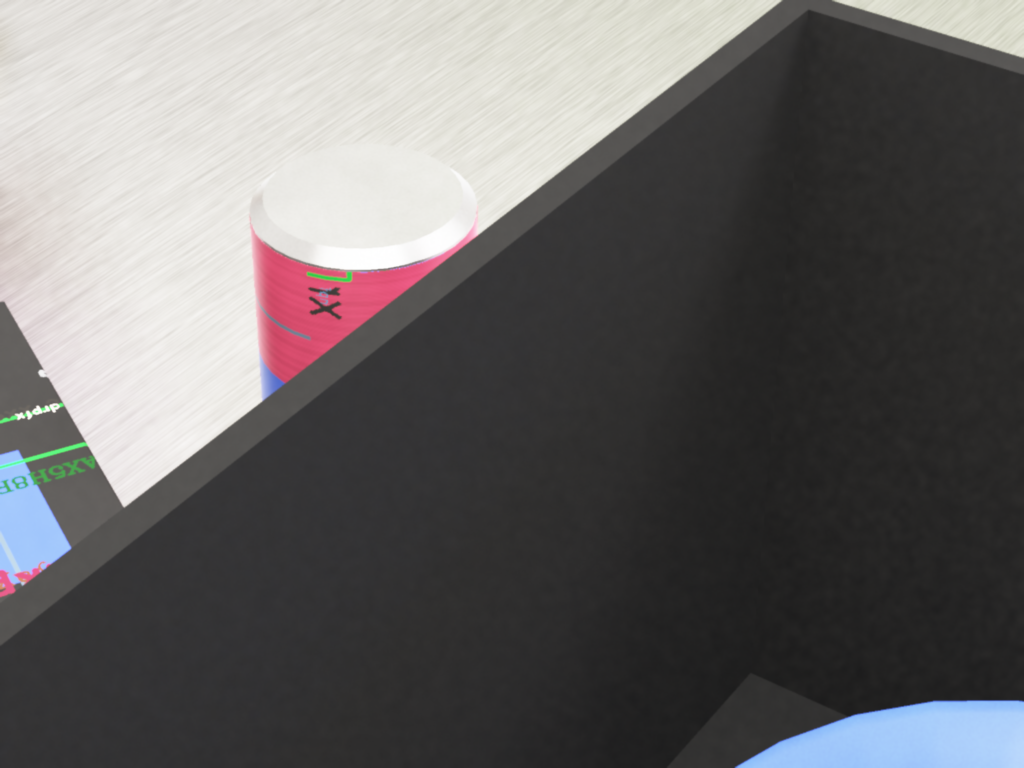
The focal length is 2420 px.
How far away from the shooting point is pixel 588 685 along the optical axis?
61.4cm

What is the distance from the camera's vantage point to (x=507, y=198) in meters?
0.931

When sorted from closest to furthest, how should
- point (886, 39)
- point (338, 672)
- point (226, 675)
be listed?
point (226, 675) < point (338, 672) < point (886, 39)

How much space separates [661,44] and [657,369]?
47.2 centimetres

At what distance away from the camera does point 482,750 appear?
0.573 m

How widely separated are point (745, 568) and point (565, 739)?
92mm

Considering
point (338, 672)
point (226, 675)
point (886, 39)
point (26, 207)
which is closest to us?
point (226, 675)

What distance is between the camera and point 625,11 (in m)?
1.057

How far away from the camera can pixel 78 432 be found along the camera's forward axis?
723mm

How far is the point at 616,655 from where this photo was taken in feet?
2.042

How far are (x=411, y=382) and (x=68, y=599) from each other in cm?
9.9

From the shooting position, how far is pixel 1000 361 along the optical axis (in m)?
0.604

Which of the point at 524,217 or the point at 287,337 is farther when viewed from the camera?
the point at 287,337

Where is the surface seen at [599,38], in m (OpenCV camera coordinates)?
(0.037, -0.148, 1.036)

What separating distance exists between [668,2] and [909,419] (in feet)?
1.541

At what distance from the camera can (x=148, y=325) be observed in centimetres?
86.1

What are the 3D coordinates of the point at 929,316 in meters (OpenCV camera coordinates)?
(0.105, -0.017, 0.609)

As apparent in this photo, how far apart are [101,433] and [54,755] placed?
0.392 meters

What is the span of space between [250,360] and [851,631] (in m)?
0.260

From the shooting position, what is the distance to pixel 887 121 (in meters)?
0.588

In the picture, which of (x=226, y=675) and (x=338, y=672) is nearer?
(x=226, y=675)

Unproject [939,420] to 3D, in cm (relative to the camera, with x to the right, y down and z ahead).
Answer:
(11.0, 0.9, 62.4)
